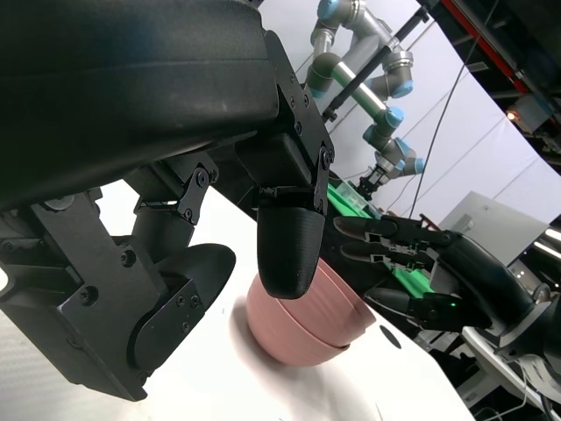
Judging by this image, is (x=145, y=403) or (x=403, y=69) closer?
(x=145, y=403)

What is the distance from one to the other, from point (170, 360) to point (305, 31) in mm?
2067

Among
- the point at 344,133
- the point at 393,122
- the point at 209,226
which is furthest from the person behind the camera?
the point at 344,133

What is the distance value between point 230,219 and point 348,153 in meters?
1.551

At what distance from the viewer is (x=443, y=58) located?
1.902 m

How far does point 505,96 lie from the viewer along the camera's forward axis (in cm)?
337.8

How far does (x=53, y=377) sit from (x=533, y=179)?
2569 millimetres

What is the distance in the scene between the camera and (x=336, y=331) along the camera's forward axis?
0.302 m

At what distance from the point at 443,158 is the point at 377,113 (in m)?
0.952

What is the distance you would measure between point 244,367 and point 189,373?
0.062 metres

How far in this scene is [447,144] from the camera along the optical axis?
6.743 ft

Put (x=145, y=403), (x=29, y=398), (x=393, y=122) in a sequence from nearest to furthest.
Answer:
1. (x=29, y=398)
2. (x=145, y=403)
3. (x=393, y=122)

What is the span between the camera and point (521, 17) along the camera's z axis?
272.2 centimetres

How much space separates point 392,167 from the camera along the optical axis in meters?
1.460

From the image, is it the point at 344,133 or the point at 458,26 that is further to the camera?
the point at 458,26

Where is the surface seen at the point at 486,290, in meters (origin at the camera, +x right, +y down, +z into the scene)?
(0.156, 0.062, 0.267)

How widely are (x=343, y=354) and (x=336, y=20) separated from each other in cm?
164.2

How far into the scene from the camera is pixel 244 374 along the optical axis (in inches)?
11.26

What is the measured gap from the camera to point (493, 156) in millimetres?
2082

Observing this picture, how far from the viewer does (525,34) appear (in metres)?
2.842

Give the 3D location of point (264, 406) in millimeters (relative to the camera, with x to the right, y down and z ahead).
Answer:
(-17, 155, 273)

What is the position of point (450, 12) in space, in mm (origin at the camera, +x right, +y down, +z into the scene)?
(1469, -1755, 3049)

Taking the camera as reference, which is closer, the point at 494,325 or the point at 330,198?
the point at 494,325
